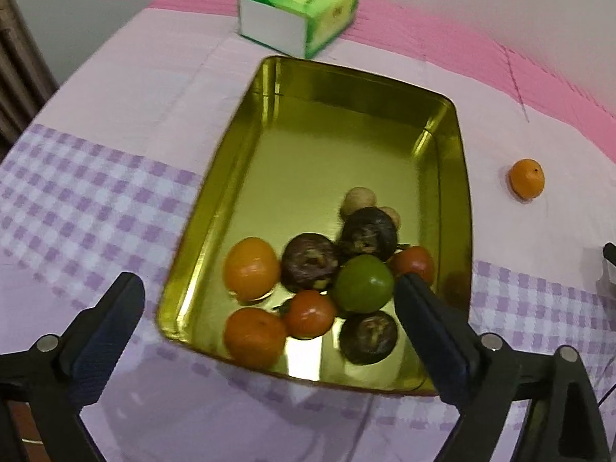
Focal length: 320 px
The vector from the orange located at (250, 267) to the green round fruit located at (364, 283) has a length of 6.9 cm.
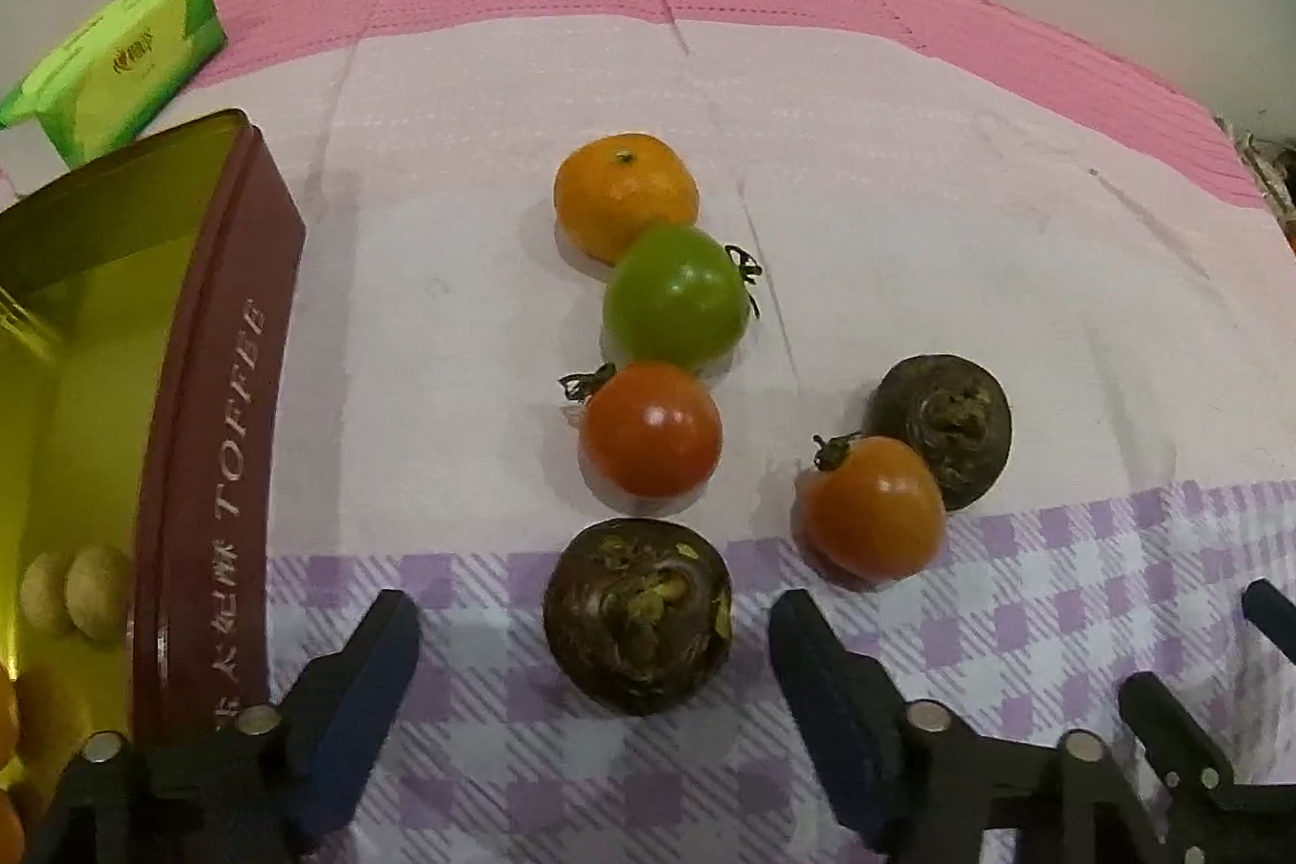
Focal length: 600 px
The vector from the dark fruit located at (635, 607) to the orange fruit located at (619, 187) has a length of 10.4 cm.
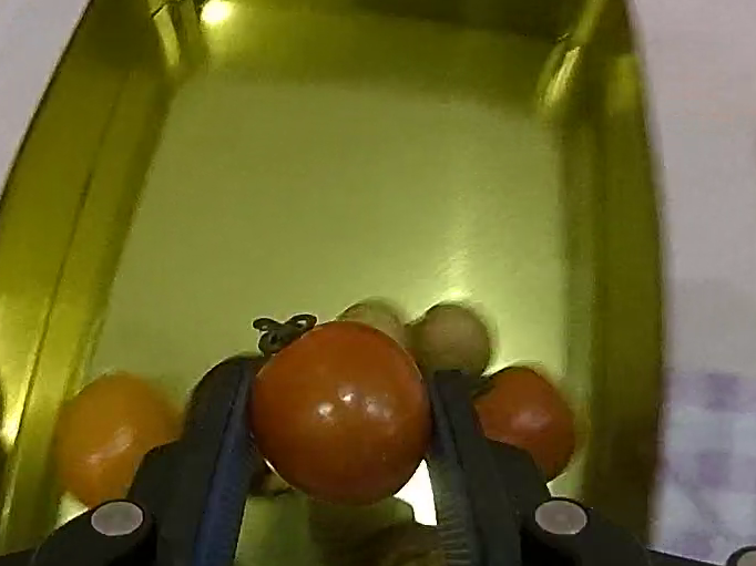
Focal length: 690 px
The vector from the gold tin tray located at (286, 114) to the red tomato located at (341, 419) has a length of 15.4 cm.
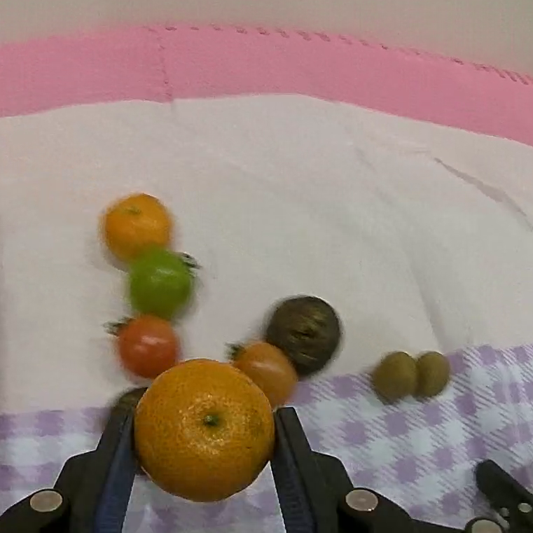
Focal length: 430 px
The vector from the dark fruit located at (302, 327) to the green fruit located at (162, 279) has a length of 7.3 cm.
